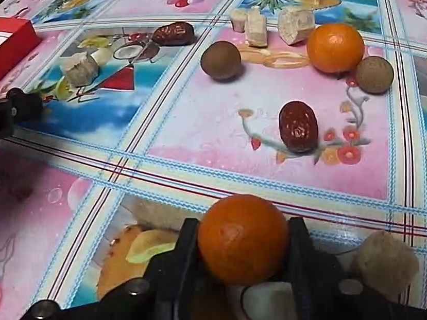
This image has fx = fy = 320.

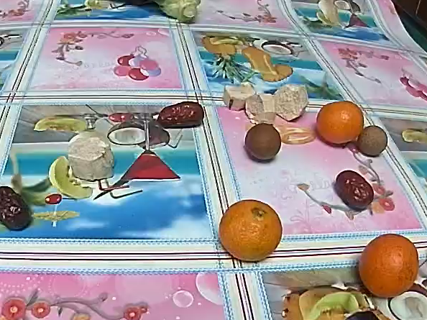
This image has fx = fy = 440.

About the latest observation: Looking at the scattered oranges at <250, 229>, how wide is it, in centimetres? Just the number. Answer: 3.2
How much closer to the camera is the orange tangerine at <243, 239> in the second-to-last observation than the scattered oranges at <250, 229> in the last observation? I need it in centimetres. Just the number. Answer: 11.8
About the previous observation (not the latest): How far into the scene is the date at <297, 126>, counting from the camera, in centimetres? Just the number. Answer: 14.7
